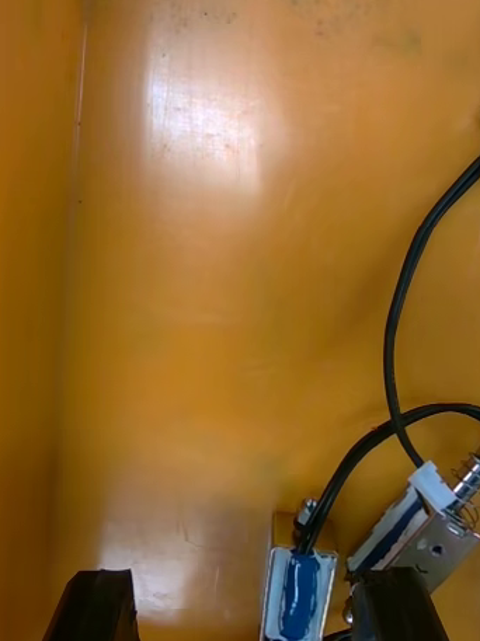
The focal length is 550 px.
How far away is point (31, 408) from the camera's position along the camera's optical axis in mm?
122

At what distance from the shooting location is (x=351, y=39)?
113 millimetres

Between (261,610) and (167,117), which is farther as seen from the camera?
(261,610)

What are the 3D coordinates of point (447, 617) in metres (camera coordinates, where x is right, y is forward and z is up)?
(0.054, 0.142, -0.078)

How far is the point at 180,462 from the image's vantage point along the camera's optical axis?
136 millimetres

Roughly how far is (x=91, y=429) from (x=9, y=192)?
0.199ft

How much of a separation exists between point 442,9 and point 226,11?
44 mm

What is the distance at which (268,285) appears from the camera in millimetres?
125

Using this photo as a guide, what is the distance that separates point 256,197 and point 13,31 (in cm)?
5.5

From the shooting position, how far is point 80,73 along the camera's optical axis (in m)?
0.117

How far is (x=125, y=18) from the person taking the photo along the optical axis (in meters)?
0.115

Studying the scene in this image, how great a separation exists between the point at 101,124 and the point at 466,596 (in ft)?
0.478

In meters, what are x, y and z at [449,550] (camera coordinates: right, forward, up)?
(0.047, 0.120, -0.051)

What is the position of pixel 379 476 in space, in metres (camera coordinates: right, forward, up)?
(0.034, 0.133, -0.038)

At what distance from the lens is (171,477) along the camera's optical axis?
0.448ft

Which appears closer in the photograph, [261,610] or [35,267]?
[35,267]

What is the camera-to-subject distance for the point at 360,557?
13.5cm

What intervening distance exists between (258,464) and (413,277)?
0.189ft

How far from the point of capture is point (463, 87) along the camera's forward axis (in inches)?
4.47

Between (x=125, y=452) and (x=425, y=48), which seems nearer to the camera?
(x=425, y=48)

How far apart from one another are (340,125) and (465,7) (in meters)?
0.033
